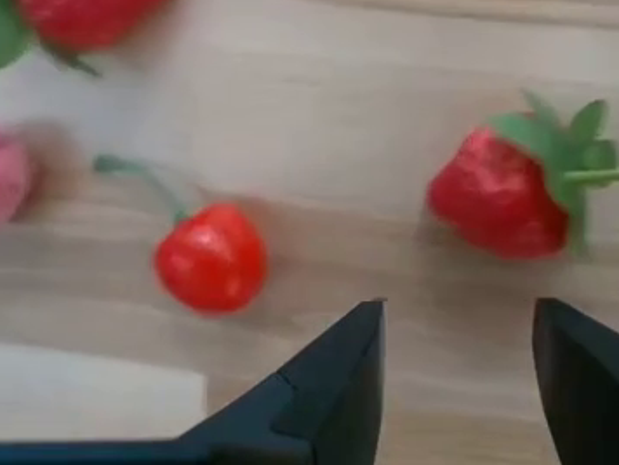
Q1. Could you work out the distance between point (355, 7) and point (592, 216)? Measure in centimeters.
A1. around 7.5 cm

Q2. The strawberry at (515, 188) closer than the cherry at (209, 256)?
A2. yes

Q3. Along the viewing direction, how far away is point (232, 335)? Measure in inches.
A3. around 6.3 in

